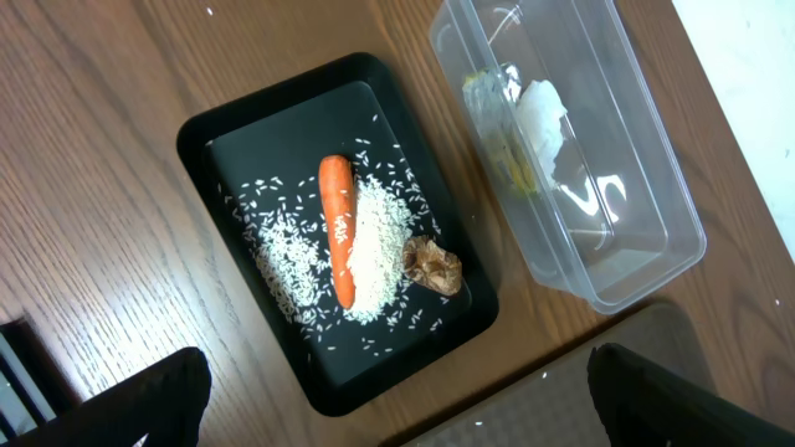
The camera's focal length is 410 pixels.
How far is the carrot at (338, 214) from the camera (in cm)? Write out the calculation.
Real size ≈ 13.7 cm
Edge pixels: (333, 155), (346, 308)
Size in the image = √((346 - 333)² + (308 - 155)²) = 154 px
Depth = focal length × real size / size in the image = 410 × 13.7 / 154 = 36.5 cm
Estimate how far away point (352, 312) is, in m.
0.374
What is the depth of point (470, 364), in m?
0.404
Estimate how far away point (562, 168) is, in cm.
43.6
